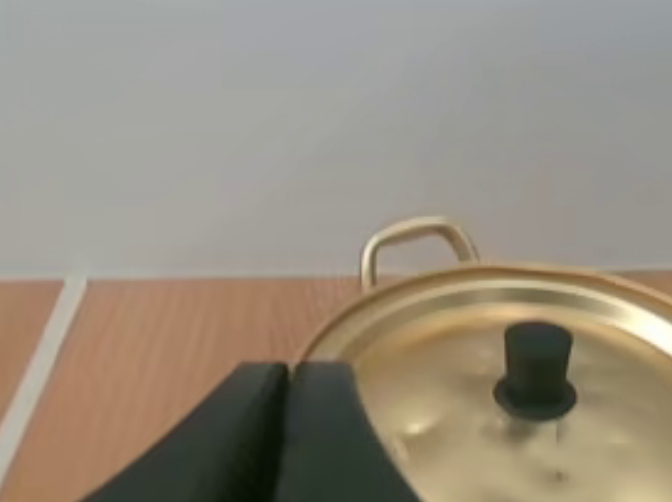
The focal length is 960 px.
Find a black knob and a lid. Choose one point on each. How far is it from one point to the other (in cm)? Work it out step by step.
Black knob: pixel (535, 390), depth ≈ 31.7 cm
Lid: pixel (594, 439), depth ≈ 31.2 cm
Offset across the image ≈ 2.4 cm
Depth offset = 31.7 - 31.2 = 0.5 cm
Distance = sqrt(offset across the image^2 + depth offset^2) = sqrt(2.4^2 + 0.5^2) = 2.5 cm
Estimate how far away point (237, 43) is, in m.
0.481
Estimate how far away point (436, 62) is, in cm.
48.9
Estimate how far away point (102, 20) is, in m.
0.473
